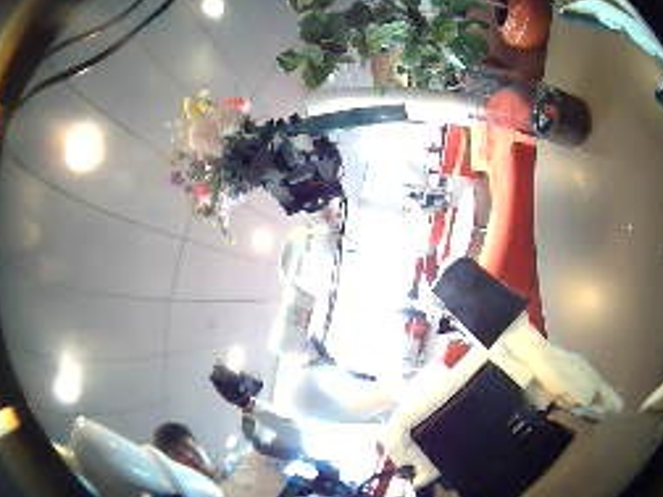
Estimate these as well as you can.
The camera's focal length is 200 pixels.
In camera coordinates, the spot at pixel (461, 169) has a depth of 2.23 m.
Measured from the camera, the spot at pixel (269, 295) is 3.19 m away.
From the viewpoint of this photo, the spot at pixel (330, 106) is 2.66 m away.
The range from the camera to the spot at pixel (269, 306) is 3.23 m.
In this image, the depth of the spot at pixel (511, 261) is roughly 0.70 m.
Looking through the camera, the spot at pixel (209, 117) is about 0.29 m away.
In this image, the depth of the spot at pixel (306, 140) is roughly 0.29 m.
